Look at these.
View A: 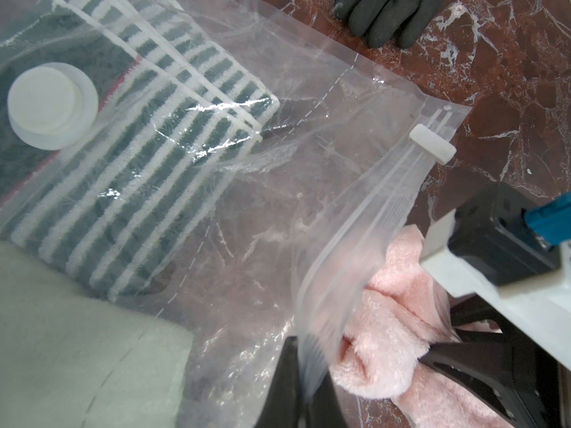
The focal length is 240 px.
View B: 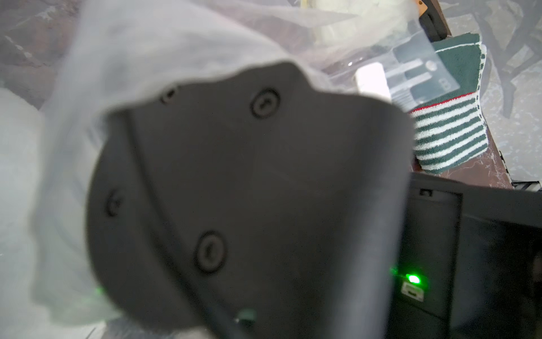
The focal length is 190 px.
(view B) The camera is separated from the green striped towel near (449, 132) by 29.6 cm.
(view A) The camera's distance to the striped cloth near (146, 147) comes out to 16.5 cm.
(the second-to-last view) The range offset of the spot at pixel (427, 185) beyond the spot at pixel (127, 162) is 8.1 cm.
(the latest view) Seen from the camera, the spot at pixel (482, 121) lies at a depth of 33.4 cm.
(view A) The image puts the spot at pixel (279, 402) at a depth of 6.4 cm.
